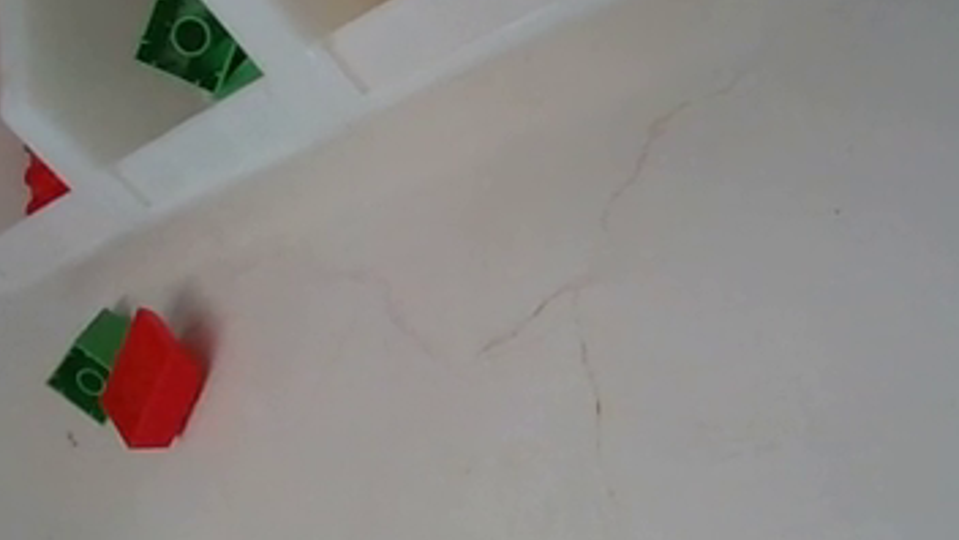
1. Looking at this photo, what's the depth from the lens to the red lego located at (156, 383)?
16.3 inches.
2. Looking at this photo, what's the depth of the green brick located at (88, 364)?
17.8 inches.
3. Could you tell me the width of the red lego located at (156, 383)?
The red lego located at (156, 383): about 1.4 inches.
